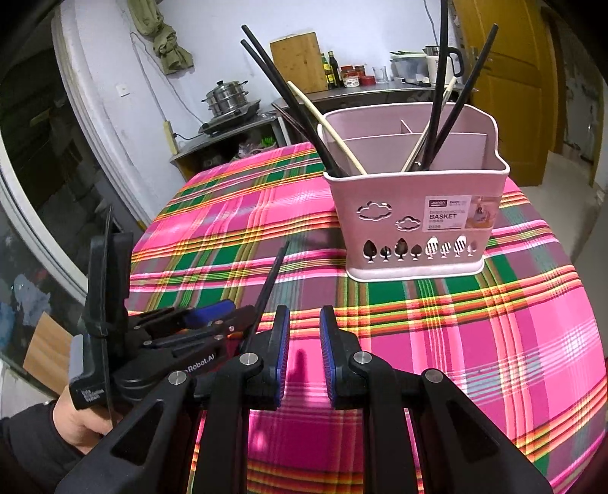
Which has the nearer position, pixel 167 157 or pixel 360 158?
pixel 360 158

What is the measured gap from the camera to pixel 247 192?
42.9cm

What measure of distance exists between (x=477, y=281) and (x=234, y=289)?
26.2cm

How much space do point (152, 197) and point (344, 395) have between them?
1455 millimetres

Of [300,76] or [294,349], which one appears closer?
[294,349]

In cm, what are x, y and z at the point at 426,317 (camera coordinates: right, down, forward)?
(10.5, 5.3, 17.5)

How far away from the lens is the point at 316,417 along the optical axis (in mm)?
145

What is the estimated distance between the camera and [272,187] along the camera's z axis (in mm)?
408

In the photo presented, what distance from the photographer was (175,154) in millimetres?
1234

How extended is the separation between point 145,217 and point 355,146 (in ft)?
4.771

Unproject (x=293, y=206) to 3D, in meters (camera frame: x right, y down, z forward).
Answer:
(-0.013, -0.072, 0.342)

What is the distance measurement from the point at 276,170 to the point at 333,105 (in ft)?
3.749

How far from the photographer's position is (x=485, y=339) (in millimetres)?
140

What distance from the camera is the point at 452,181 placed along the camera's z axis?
5.12 inches

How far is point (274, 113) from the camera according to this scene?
1.066 meters

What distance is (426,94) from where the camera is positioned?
3.423 ft

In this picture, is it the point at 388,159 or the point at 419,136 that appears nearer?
the point at 419,136
